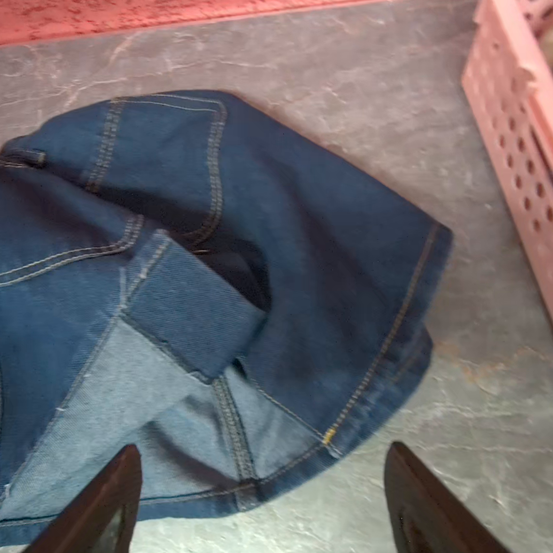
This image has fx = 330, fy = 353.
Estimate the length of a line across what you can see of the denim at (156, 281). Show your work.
Real span ≈ 32.2 cm
Edge pixels: (123, 98), (200, 517)
Span in pixels = √((200 − 123)² + (517 − 98)²) = 426 px
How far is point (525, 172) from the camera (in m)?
0.198
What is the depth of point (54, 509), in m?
0.227
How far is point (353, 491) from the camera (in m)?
0.201
